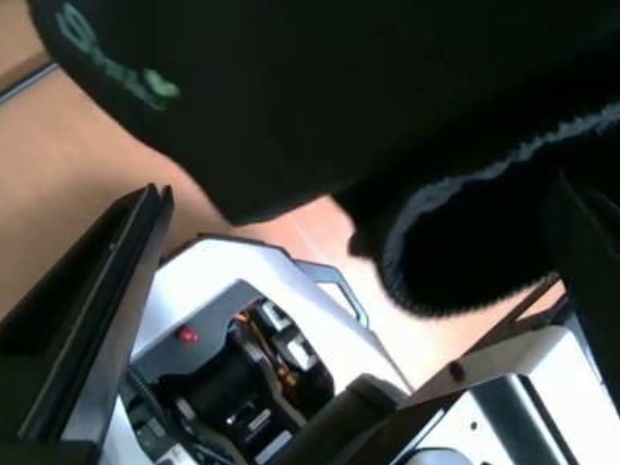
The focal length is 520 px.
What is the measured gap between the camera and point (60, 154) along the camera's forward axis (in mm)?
1031

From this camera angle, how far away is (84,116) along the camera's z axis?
104.7cm

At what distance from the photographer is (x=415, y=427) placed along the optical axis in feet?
1.13

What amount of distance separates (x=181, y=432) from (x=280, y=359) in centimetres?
21.9

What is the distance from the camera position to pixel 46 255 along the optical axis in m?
1.02

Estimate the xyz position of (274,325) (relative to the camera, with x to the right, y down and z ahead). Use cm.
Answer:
(-6.9, 18.0, 101.3)

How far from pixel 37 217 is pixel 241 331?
0.46 metres

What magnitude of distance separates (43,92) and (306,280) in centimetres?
63.9

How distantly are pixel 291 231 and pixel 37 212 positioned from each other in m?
0.54

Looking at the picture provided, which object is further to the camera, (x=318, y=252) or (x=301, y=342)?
(x=318, y=252)

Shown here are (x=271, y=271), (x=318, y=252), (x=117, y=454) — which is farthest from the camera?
(x=318, y=252)

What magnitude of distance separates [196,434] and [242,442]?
8.4cm

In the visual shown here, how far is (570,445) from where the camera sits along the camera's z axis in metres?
0.36

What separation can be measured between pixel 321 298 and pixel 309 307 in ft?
0.11

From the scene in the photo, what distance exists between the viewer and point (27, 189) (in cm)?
100.8

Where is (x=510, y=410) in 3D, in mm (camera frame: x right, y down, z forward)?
(137, 122, 354)

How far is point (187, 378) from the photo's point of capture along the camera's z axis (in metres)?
0.94

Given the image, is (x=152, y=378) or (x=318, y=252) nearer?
(x=152, y=378)

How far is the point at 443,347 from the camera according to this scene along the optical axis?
4.530ft

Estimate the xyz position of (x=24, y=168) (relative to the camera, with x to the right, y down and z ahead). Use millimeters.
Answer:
(-555, -125, 1006)

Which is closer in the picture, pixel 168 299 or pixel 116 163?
pixel 168 299

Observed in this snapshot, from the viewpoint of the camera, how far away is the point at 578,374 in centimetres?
37.0

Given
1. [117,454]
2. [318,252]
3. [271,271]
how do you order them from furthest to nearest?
[318,252] → [271,271] → [117,454]
